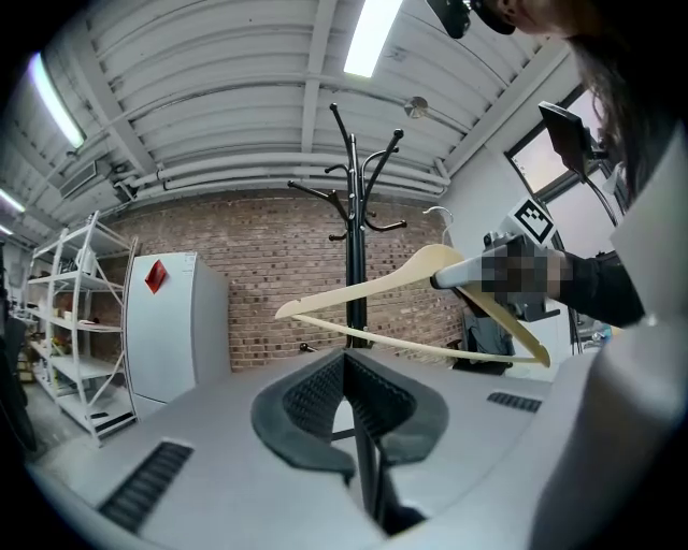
How far into the scene is point (415, 197), counting from the camera? [meters] 2.14
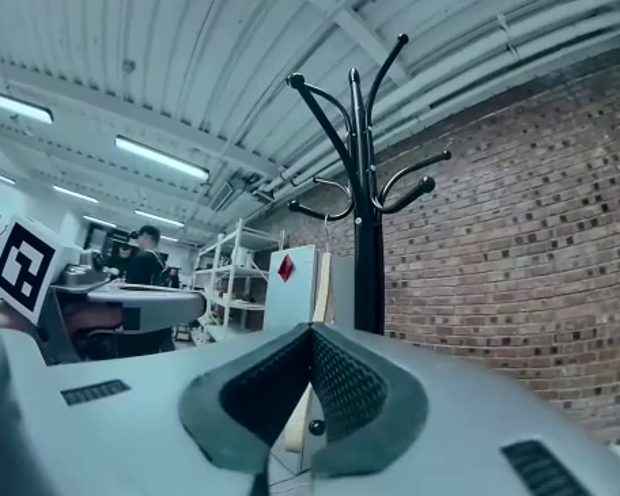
How far into the scene is point (163, 220), counting from the camera? [meters] 3.78
